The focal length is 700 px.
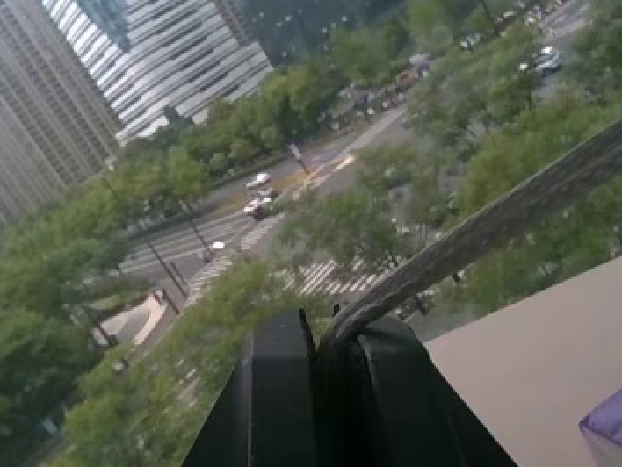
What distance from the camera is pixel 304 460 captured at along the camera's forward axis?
0.212ft

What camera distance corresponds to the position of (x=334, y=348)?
0.269ft

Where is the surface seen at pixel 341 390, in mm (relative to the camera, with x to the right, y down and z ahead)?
(3, 18, 79)

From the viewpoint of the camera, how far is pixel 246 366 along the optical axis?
0.078 meters

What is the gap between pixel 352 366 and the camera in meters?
0.079

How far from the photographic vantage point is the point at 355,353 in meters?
0.080

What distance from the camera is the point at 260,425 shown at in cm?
6.7

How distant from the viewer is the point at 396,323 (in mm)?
84

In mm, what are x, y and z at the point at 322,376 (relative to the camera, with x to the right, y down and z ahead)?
(1, 17, 80)

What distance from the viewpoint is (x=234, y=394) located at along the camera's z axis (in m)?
0.077

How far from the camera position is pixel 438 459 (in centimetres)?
6.6
